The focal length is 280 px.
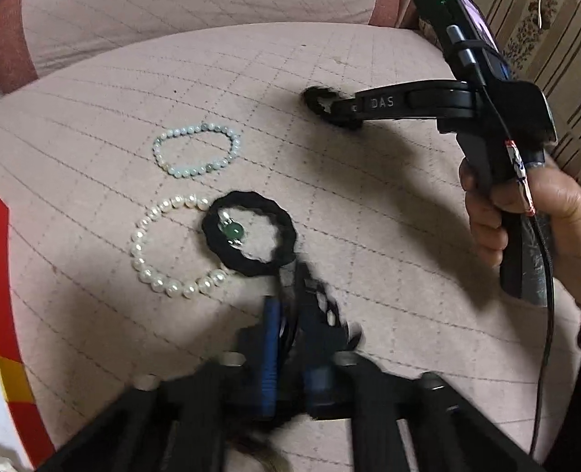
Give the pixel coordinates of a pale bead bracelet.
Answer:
(196, 151)

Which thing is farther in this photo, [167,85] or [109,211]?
[167,85]

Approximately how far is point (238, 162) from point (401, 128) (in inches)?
6.56

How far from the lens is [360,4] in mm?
389

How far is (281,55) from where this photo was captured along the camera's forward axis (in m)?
0.281

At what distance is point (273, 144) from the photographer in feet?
0.677

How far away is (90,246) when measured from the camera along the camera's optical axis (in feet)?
0.464

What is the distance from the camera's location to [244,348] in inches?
3.48

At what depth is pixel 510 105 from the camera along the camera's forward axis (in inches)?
3.52

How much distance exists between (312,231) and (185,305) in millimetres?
89

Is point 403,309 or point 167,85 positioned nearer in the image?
point 403,309

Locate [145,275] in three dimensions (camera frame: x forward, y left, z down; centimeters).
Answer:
(14.0, 8.1, 2.2)

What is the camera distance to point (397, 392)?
6.8 cm

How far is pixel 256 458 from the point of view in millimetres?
107

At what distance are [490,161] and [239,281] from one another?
0.537ft

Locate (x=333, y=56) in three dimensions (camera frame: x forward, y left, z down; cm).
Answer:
(30.1, -5.5, -22.8)

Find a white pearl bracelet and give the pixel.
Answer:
(168, 255)

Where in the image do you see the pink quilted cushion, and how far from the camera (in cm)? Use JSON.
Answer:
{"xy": [336, 200], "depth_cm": 19.2}

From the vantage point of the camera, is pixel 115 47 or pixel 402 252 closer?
pixel 402 252

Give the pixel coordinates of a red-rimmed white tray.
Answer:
(1, 291)

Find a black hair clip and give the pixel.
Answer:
(318, 300)

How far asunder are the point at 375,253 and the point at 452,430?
0.135 metres

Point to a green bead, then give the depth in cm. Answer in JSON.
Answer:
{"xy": [234, 232], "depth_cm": 16.3}
